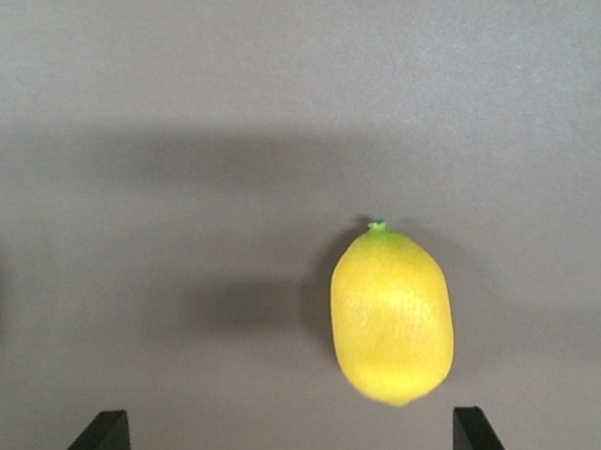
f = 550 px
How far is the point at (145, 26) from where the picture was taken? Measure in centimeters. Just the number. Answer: 29.3
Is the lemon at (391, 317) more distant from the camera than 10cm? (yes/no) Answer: Yes
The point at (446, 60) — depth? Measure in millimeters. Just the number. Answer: 277
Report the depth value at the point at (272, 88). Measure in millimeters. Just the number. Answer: 291
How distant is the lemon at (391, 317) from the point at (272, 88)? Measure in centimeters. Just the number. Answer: 13.5
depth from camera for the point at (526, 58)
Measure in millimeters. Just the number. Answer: 272
